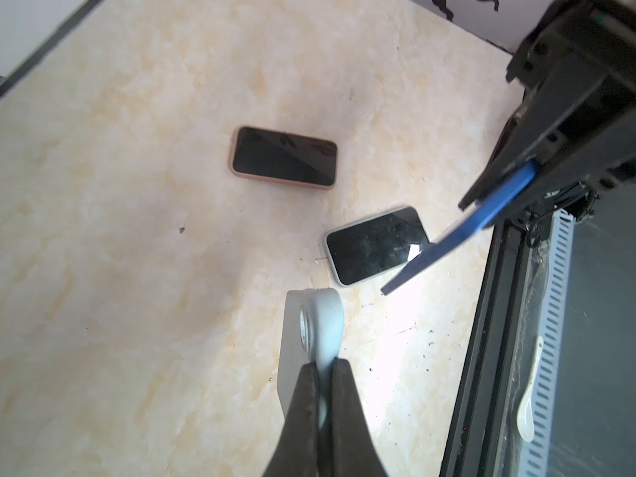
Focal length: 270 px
The pink-cased phone @ (284,157) has a depth from the camera of 380 mm.
The actual distance between the spot at pixel (376,180) and the pink-cased phone @ (284,157) is close to 142 mm.
In camera coordinates, the spot at pixel (620,321) has a depth of 408 mm.
The range from the camera to the spot at pixel (435,167) is 427 mm.
The Euclidean distance from the spot at pixel (316,90) to the spot at pixel (305,16) measures 146 mm.
